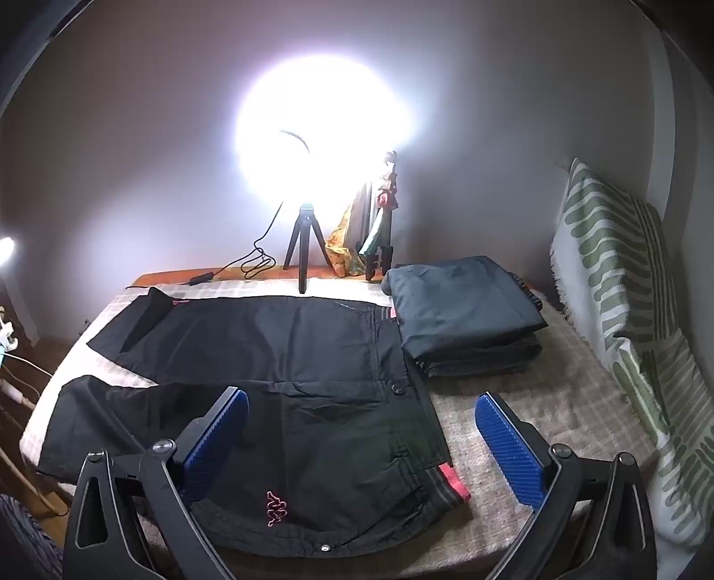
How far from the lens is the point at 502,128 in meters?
0.510

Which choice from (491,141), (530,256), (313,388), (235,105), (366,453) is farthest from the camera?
(530,256)

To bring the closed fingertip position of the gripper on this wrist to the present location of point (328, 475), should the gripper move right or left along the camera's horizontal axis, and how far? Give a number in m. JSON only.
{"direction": "left", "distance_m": 0.034}

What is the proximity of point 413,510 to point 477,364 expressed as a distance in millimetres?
243

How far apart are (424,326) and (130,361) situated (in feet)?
1.642

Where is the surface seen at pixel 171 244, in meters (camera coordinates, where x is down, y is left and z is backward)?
(-0.172, 0.511, -0.605)

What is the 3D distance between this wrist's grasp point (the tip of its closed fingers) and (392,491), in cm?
19.6

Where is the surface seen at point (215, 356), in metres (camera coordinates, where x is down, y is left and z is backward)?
(0.078, 0.228, -0.390)

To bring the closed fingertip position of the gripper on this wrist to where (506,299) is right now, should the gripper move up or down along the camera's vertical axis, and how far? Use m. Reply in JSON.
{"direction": "up", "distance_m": 0.050}

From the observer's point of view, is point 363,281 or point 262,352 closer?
point 262,352

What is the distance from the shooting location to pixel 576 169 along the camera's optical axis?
0.517 metres

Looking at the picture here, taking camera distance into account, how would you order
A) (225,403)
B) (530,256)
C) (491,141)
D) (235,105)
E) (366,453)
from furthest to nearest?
(530,256)
(491,141)
(235,105)
(366,453)
(225,403)

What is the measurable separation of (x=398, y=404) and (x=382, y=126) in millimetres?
554

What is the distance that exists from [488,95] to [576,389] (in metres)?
0.679

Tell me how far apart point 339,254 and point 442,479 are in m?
0.501

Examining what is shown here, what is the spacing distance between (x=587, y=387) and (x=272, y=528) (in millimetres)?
552

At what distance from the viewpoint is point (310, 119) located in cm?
46.9

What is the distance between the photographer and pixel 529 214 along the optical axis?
63.6 centimetres

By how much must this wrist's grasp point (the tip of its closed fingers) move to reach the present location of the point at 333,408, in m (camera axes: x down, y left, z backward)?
(0.089, 0.033, -0.196)

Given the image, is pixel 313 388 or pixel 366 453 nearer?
pixel 366 453

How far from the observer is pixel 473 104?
47.9cm

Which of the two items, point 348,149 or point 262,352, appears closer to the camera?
point 262,352

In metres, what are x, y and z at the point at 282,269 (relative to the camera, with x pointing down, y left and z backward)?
(-0.094, 0.191, -0.663)

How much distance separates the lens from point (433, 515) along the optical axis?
0.701 feet

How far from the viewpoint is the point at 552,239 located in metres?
0.675

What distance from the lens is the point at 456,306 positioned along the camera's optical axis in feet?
1.371

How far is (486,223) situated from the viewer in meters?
0.654
